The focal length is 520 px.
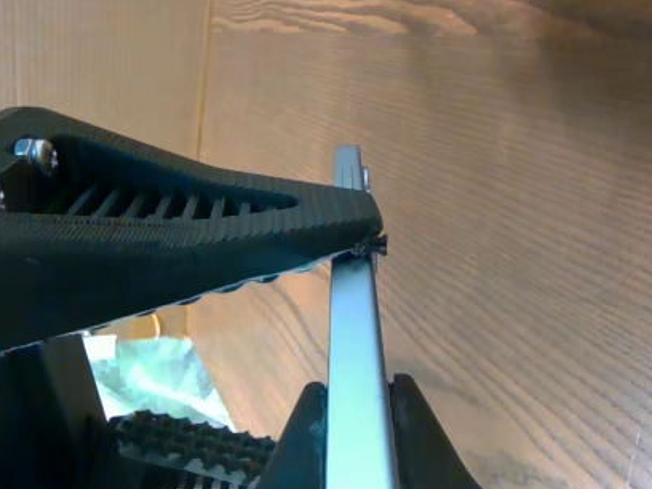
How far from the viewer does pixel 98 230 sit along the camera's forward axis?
70 mm

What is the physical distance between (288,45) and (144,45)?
0.282 m

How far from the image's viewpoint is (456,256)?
277 millimetres

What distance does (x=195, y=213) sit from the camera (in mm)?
90

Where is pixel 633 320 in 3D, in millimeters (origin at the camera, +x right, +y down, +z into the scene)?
(117, 29, 192)

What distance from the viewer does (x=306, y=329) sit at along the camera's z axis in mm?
443

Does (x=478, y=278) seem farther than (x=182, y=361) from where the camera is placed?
No

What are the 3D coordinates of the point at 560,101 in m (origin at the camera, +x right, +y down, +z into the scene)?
(0.101, -0.062, 0.217)

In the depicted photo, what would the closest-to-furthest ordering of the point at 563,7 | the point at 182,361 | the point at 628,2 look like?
the point at 628,2, the point at 563,7, the point at 182,361

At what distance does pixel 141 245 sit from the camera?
2.76 inches

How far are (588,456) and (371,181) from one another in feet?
0.671

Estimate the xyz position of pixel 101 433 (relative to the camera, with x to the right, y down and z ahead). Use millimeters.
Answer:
(-64, 54, 151)

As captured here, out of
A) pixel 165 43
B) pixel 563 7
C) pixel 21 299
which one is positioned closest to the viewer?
pixel 21 299

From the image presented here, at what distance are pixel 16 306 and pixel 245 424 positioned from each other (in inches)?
21.84

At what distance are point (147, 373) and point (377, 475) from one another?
0.844 m

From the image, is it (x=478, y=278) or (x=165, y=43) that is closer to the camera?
(x=478, y=278)

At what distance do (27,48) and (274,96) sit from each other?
1.067 ft

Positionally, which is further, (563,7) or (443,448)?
(563,7)

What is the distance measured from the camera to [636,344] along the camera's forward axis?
0.626 feet

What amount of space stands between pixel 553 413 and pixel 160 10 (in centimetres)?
63.6

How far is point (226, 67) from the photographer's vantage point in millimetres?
620

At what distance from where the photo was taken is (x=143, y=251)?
0.070 m

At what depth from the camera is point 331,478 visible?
0.067 metres
